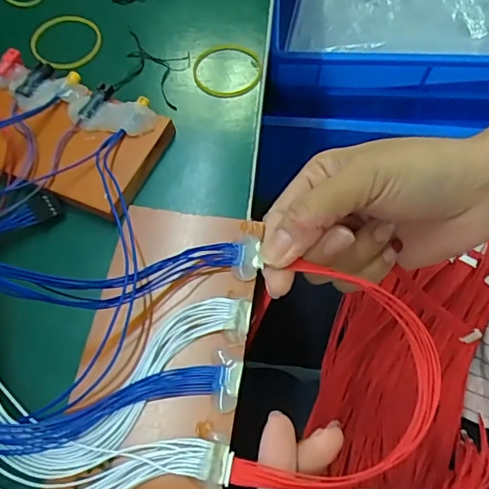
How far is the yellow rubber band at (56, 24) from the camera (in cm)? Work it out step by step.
Opposite edges: (29, 42), (102, 42)
Physical size ≈ 5.0 cm
Apparent size = 102 − 29 = 73 px
Focal length ≈ 510 px
Distance = focal length × physical size / apparent size = 510 × 5.0 / 73 = 34.9 cm
